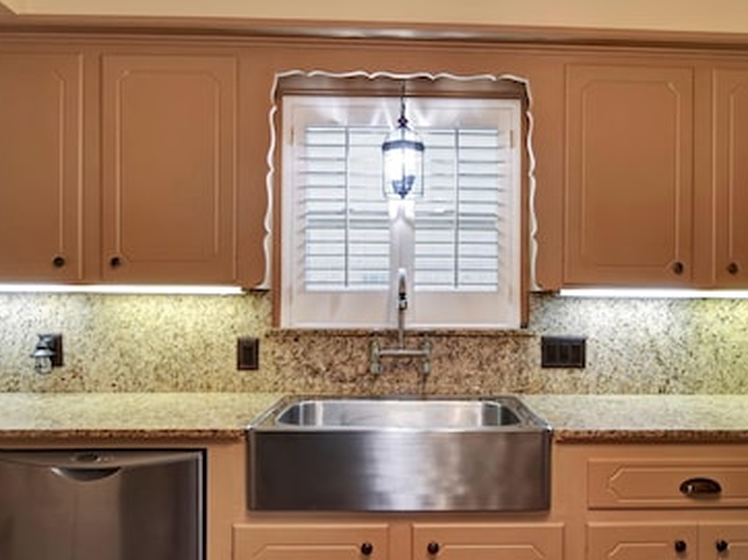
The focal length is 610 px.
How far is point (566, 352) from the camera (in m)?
2.312
